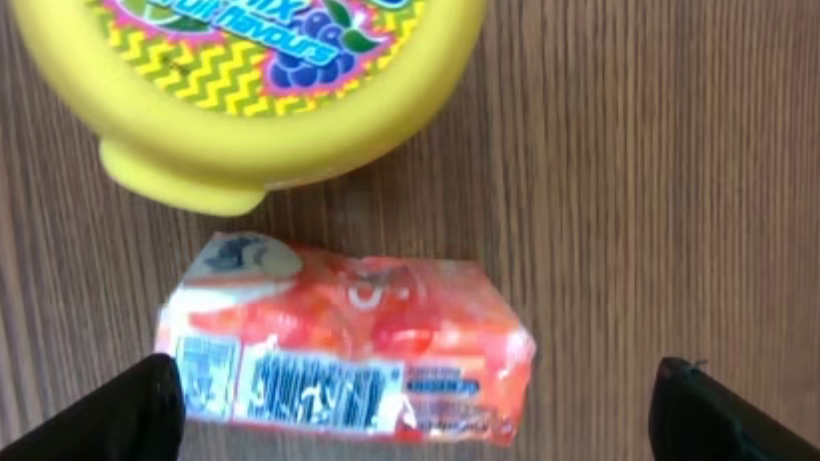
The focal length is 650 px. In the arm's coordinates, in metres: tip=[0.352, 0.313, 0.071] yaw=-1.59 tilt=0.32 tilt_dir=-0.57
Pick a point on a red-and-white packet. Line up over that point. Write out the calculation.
Red-and-white packet: at (372, 350)
Where the gripper would land: (366, 229)
Gap right in the picture ≈ -0.004 m
Gap up in the picture ≈ -0.008 m
Picture right, in the arm's axes = (cos(yaw), sin(yaw)) = (cos(-1.59), sin(-1.59)) = (-0.019, -1.000)
Picture up, in the arm's axes = (-sin(yaw), cos(yaw)) = (1.000, -0.019)
Move = gap right × picture right + gap up × picture up = -0.004 × (-0.019, -1.000) + (-0.008) × (1.000, -0.019) = (-0.008, 0.004) m
New position = tip + move = (0.352, 0.313) + (-0.008, 0.004) = (0.344, 0.317) m
Length of the move = √((-0.008)² + 0.004²) = 0.009 m
Lined up before moving (within 0.02 m)? 0.009 < 0.02, so yes
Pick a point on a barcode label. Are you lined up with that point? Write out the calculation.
Barcode label: at (310, 392)
Where the gripper would land: (366, 229)
Gap right in the picture ≈ -0.016 m
Gap up in the picture ≈ -0.014 m
Picture right, in the arm's axes = (cos(yaw), sin(yaw)) = (cos(-1.59), sin(-1.59)) = (-0.019, -1.000)
Picture up, in the arm's axes = (-sin(yaw), cos(yaw)) = (1.000, -0.019)
Move = gap right × picture right + gap up × picture up = -0.016 × (-0.019, -1.000) + (-0.014) × (1.000, -0.019) = (-0.014, 0.016) m
New position = tip + move = (0.352, 0.313) + (-0.014, 0.016) = (0.338, 0.329) m
Length of the move = √((-0.014)² + 0.016²) = 0.021 m
Lined up (within 0.02 m)? 0.021 ≥ 0.02, so no
